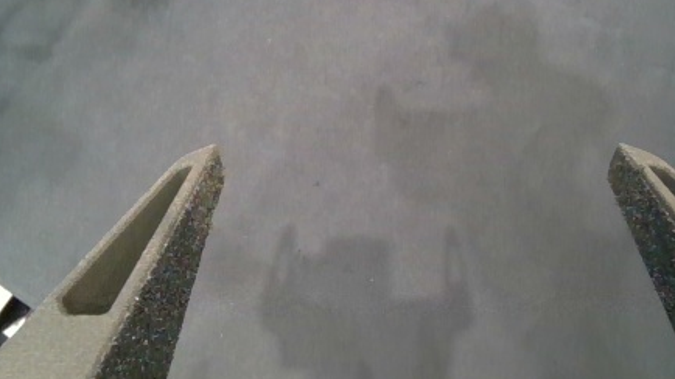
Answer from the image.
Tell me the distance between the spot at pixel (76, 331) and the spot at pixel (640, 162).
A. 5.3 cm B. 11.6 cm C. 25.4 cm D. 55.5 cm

B

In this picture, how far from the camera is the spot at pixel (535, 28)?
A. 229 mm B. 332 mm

B

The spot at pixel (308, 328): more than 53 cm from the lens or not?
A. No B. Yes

A

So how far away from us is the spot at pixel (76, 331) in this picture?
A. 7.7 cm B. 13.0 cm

A

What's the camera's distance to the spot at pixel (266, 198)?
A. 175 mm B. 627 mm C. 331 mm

C

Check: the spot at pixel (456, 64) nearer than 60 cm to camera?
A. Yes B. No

A

